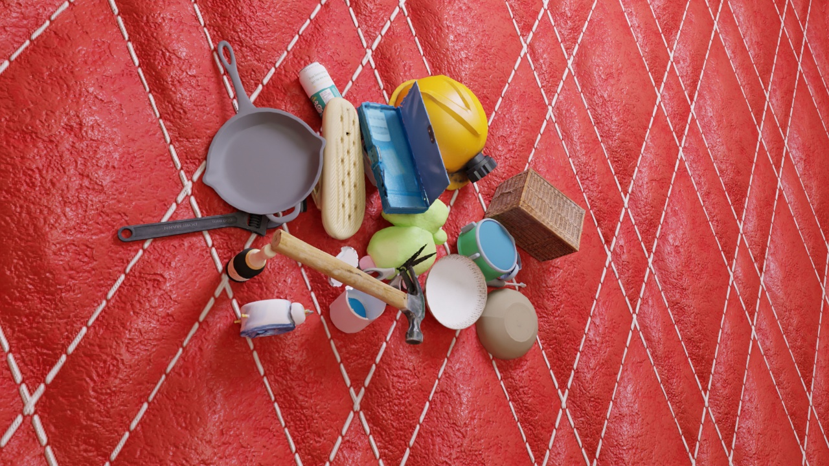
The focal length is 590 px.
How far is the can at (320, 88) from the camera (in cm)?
112.9
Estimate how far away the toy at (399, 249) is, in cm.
113.4
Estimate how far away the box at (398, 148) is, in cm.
107.5
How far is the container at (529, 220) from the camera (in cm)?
130.3
